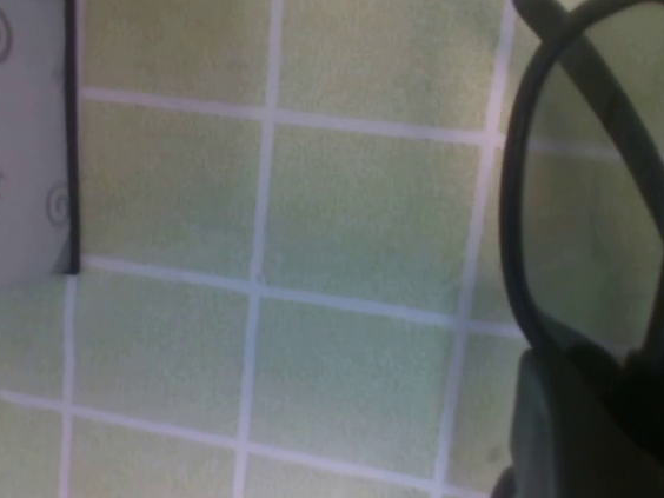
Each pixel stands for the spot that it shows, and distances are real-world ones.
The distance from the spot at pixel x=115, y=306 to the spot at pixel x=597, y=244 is 114 mm.
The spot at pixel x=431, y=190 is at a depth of 156 mm.
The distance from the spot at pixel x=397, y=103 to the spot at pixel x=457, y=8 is 22 mm.
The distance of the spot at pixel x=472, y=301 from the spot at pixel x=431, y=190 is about 27 mm.
